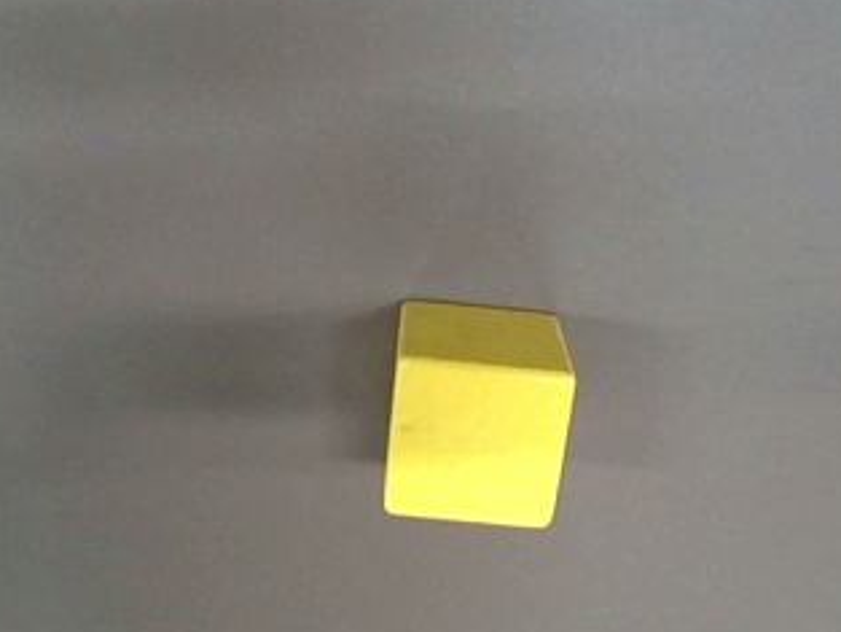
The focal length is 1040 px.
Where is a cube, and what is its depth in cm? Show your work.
Position in the image: (479, 412)
Endpoints: (471, 523), (491, 306)
Size in the image = √((491 - 471)² + (523 - 306)²) = 218 px
True size ≈ 6.4 cm
Distance = focal length · true size / size in the image = 1040 · 6.4 / 218 = 30.5 cm
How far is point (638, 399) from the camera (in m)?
0.333
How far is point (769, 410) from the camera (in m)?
0.333
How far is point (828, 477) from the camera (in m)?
0.341
